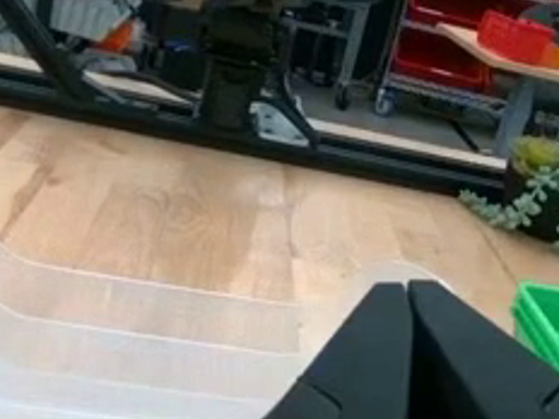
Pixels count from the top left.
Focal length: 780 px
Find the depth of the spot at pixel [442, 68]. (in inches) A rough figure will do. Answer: 171
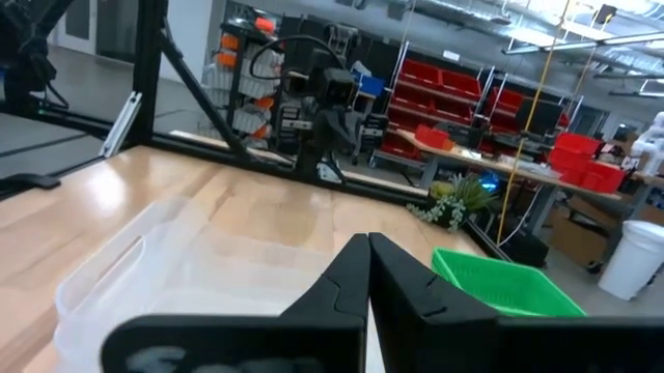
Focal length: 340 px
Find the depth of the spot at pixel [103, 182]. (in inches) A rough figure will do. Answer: 20
